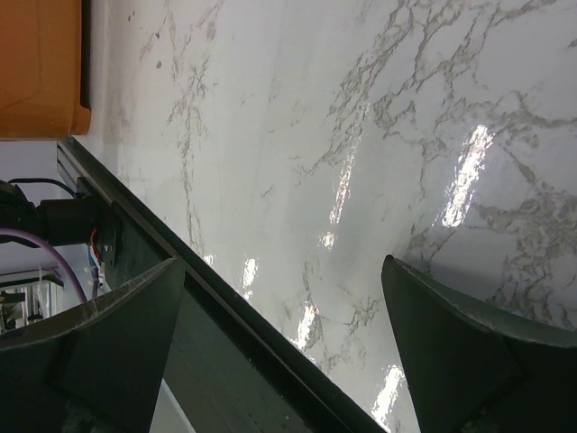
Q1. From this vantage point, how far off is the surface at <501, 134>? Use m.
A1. roughly 0.118 metres

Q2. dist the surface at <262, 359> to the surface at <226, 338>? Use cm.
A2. roughly 3.7 centimetres

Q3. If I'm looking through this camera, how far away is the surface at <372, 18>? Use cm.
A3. roughly 15.2 centimetres

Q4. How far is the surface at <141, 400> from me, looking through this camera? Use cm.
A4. roughly 10.7 centimetres

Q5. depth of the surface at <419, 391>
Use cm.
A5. roughly 11.0 centimetres

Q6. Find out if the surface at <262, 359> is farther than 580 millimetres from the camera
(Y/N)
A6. N

